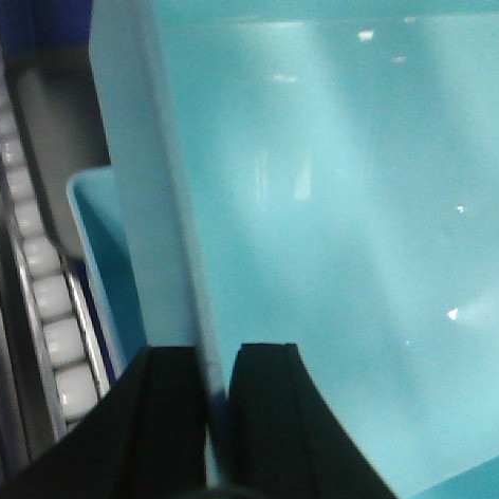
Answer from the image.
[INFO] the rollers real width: 2.3 cm
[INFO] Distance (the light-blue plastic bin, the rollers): 24.5 cm
